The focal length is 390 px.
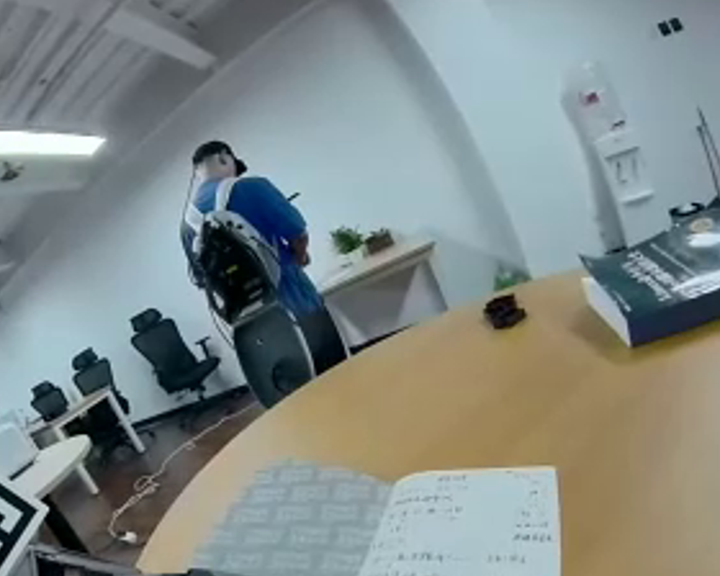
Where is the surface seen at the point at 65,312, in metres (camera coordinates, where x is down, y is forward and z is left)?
(0.141, 3.685, 3.364)

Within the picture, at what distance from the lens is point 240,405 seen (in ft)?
11.176

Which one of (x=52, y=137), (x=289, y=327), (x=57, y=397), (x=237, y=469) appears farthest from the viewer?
(x=57, y=397)

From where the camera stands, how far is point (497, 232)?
312.6 cm

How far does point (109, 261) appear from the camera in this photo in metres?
3.491

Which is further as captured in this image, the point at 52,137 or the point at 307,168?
the point at 307,168

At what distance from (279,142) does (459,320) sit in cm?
271.9

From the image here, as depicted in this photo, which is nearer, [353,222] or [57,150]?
[57,150]

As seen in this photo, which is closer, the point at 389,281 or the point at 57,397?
the point at 389,281

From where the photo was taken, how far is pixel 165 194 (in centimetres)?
328.8

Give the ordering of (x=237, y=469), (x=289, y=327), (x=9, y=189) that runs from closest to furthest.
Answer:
1. (x=237, y=469)
2. (x=289, y=327)
3. (x=9, y=189)

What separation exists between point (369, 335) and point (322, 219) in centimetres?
102.0

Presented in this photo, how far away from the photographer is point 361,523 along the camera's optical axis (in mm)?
333

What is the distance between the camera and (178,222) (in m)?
3.349

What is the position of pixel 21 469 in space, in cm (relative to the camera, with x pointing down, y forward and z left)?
(71.2, 104.3, 132.9)

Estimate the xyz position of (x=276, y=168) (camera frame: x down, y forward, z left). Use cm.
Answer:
(-97.8, 317.8, 62.0)

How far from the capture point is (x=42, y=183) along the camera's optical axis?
8.808 ft

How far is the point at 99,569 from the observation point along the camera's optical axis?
0.195 m

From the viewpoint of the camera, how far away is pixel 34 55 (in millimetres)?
1853

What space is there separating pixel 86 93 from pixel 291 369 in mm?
2871

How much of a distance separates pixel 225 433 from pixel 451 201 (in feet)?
8.161

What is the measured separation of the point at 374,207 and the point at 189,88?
1796 millimetres

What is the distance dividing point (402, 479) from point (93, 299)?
4345 mm
